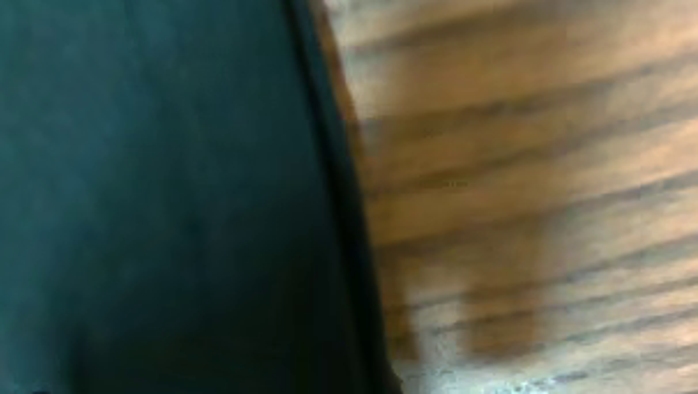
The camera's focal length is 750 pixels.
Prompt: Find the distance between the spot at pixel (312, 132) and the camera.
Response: Maybe 0.102 metres.

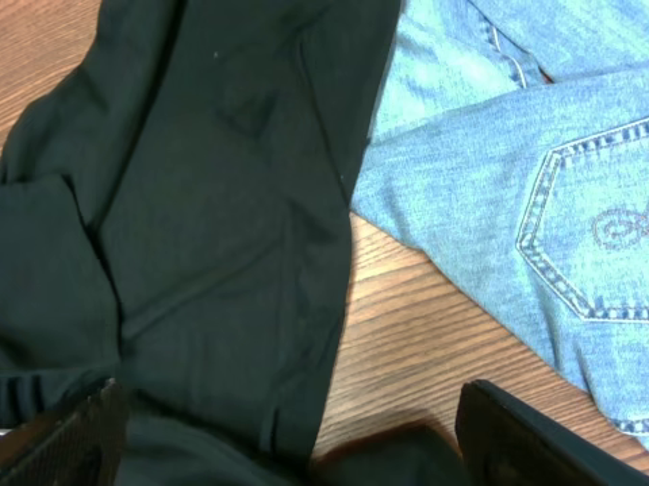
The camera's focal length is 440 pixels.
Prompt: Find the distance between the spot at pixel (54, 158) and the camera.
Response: Maybe 0.335 metres.

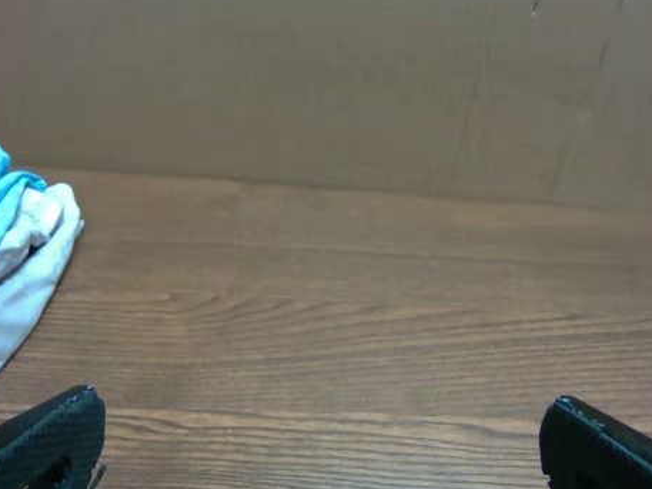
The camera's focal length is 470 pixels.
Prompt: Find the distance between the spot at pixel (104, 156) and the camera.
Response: Maybe 0.597 metres.

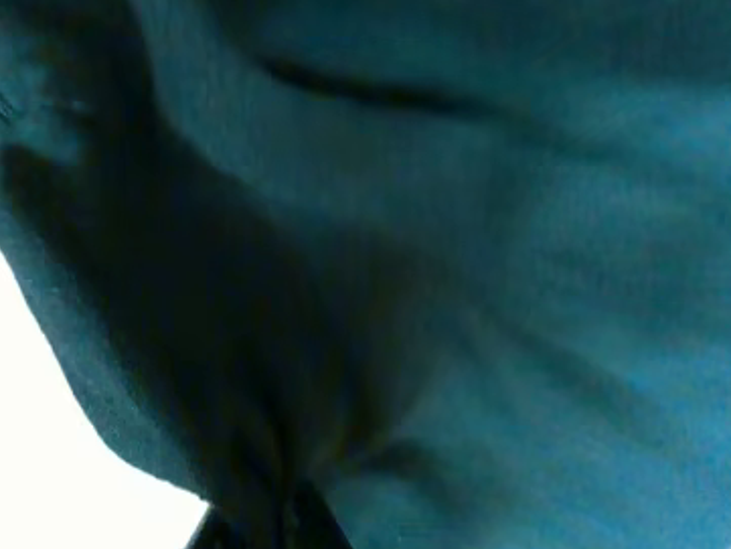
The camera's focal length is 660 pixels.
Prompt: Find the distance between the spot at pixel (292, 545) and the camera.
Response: Maybe 0.070 metres.

